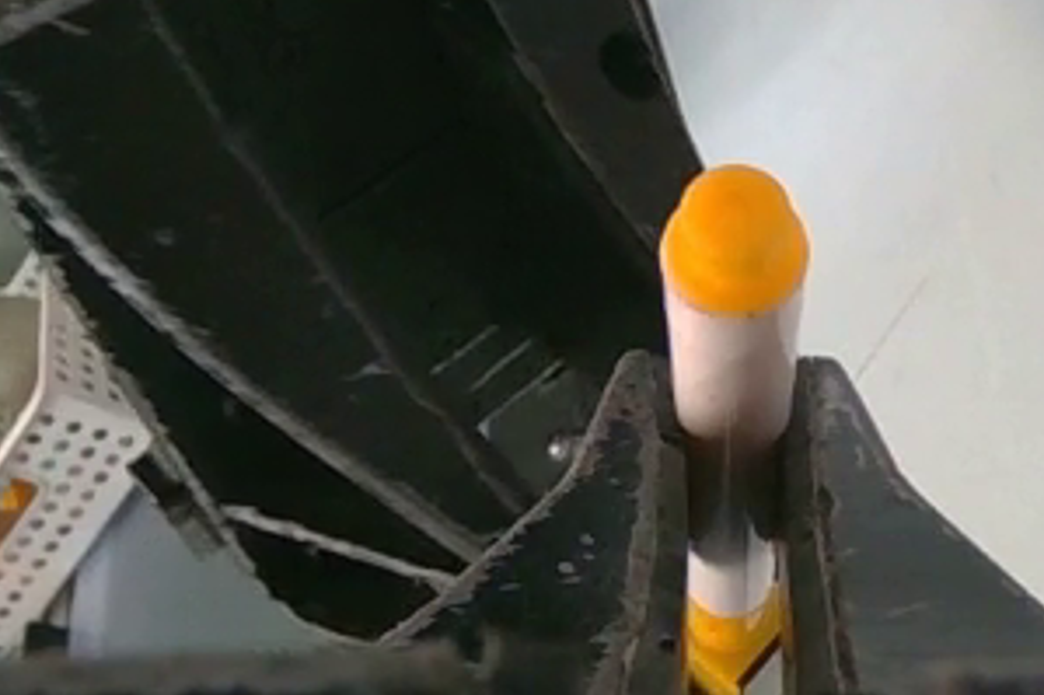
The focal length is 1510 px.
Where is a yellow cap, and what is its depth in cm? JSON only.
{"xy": [731, 235], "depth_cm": 10.8}
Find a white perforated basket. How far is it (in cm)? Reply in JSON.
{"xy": [64, 441], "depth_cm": 84.0}
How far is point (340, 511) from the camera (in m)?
0.196
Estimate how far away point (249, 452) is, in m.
0.193
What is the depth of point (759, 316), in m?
0.110
